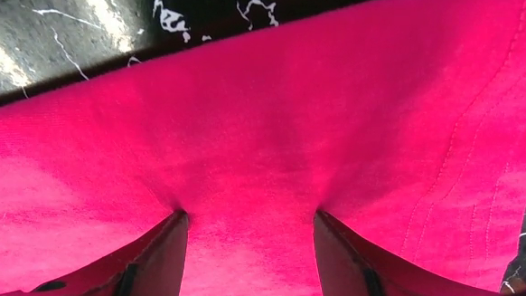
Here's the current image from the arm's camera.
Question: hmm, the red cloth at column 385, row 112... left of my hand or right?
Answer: right

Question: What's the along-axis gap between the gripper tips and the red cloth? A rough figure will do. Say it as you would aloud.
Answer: five millimetres

